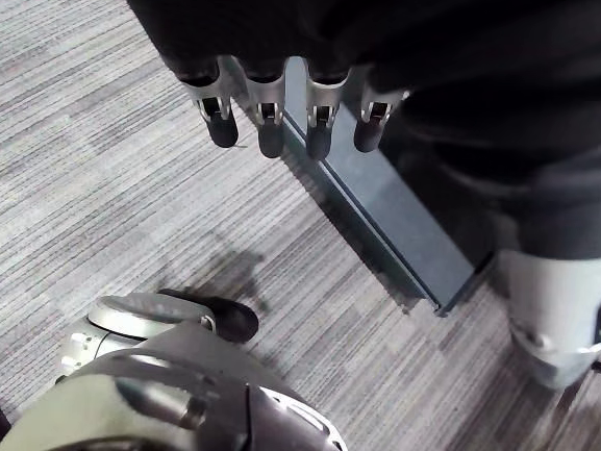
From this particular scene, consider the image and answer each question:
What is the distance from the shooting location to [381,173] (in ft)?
1.70

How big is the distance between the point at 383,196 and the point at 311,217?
0.531ft

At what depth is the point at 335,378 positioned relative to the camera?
1.924 ft

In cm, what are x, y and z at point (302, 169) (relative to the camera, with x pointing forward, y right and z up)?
(63.5, 0.5, 11.3)

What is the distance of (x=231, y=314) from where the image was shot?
1.784ft

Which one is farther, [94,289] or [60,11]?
[60,11]

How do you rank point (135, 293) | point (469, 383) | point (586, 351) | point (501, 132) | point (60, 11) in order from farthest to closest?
point (469, 383) > point (60, 11) > point (135, 293) > point (586, 351) > point (501, 132)

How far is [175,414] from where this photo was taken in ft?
0.52

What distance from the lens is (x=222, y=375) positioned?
202 mm

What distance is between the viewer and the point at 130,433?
0.15 m

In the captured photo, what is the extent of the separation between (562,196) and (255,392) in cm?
19.1

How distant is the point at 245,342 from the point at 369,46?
559 mm

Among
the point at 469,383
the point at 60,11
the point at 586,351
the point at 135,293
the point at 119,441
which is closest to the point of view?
the point at 586,351

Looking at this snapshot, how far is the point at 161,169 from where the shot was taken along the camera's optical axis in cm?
57.4

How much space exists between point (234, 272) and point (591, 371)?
0.88 m

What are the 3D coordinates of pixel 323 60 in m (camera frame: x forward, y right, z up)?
(0.089, 0.007, 0.046)

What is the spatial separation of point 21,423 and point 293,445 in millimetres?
141

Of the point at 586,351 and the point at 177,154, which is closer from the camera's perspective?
the point at 586,351

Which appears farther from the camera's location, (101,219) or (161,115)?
(161,115)

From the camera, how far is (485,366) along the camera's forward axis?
0.67 meters

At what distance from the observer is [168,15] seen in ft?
0.24

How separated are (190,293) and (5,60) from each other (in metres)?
0.49

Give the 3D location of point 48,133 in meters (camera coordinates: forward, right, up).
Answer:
(0.537, -0.417, 0.152)
